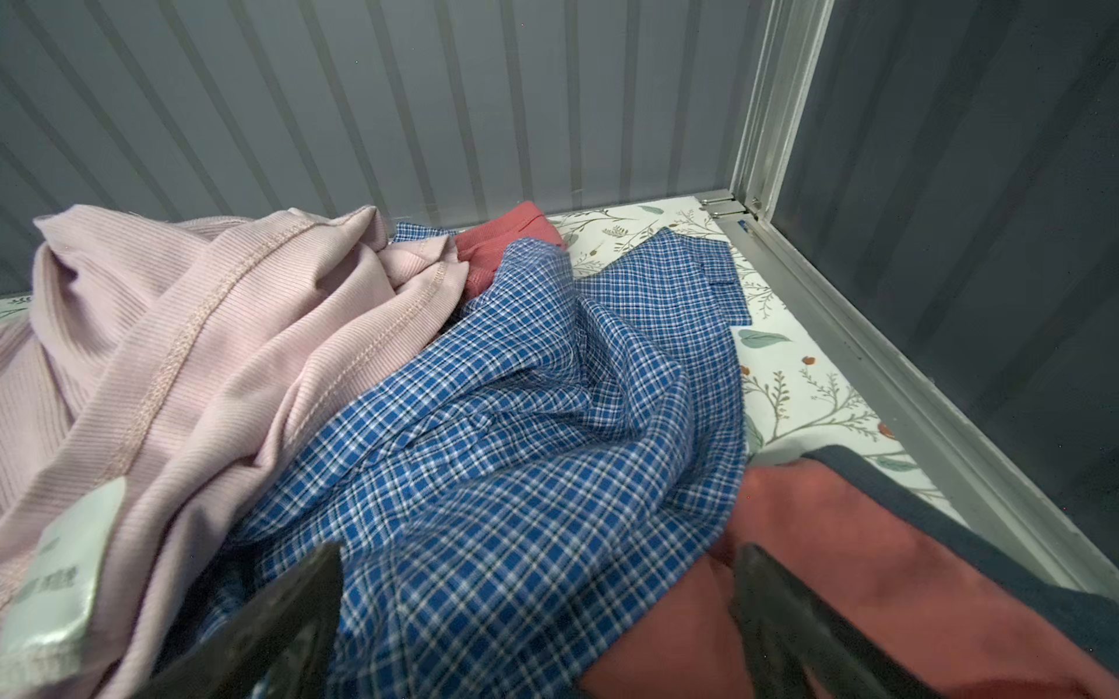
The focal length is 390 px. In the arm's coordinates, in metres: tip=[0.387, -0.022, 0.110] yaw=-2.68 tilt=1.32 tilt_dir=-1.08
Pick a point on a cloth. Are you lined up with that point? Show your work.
Cloth: pixel (522, 486)
Going straight down, the gripper lands at: (544, 593)
Offset right in the picture ≈ -0.006 m
Offset up in the picture ≈ 0.030 m
Picture right, in the arm's axes = (cos(yaw), sin(yaw)) = (cos(-2.68), sin(-2.68)) = (-0.895, -0.445)
Picture up, in the arm's axes = (-sin(yaw), cos(yaw)) = (0.445, -0.895)
Move = offset right × picture right + offset up × picture up = -0.006 × (-0.895, -0.445) + 0.030 × (0.445, -0.895) = (0.019, -0.024) m
New position = tip + move = (0.387, -0.022) + (0.019, -0.024) = (0.406, -0.046) m
Distance to move = √(0.019² + (-0.024)²) = 0.031 m
Lined up (within 0.02 m)? 0.031 ≥ 0.02, so no
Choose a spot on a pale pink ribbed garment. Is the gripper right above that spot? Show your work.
Pale pink ribbed garment: pixel (200, 336)
Going straight down, the gripper lands at: (544, 593)
Offset right in the picture ≈ -0.122 m
Offset up in the picture ≈ 0.072 m
Picture right, in the arm's axes = (cos(yaw), sin(yaw)) = (cos(-2.68), sin(-2.68)) = (-0.895, -0.445)
Picture up, in the arm's axes = (-sin(yaw), cos(yaw)) = (0.445, -0.895)
Move = offset right × picture right + offset up × picture up = -0.122 × (-0.895, -0.445) + 0.072 × (0.445, -0.895) = (0.141, -0.010) m
New position = tip + move = (0.387, -0.022) + (0.141, -0.010) = (0.528, -0.032) m
Distance to move = √(0.141² + (-0.010)²) = 0.141 m
Lined up (within 0.02 m)? 0.141 ≥ 0.02, so no
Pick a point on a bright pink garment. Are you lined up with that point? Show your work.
Bright pink garment: pixel (479, 243)
Going straight down, the gripper lands at: (544, 593)
Offset right in the picture ≈ -0.052 m
Offset up in the picture ≈ 0.250 m
Picture right, in the arm's axes = (cos(yaw), sin(yaw)) = (cos(-2.68), sin(-2.68)) = (-0.895, -0.445)
Picture up, in the arm's axes = (-sin(yaw), cos(yaw)) = (0.445, -0.895)
Move = offset right × picture right + offset up × picture up = -0.052 × (-0.895, -0.445) + 0.250 × (0.445, -0.895) = (0.158, -0.201) m
New position = tip + move = (0.387, -0.022) + (0.158, -0.201) = (0.545, -0.223) m
Distance to move = √(0.158² + (-0.201)²) = 0.256 m
Lined up (within 0.02 m)? 0.256 ≥ 0.02, so no
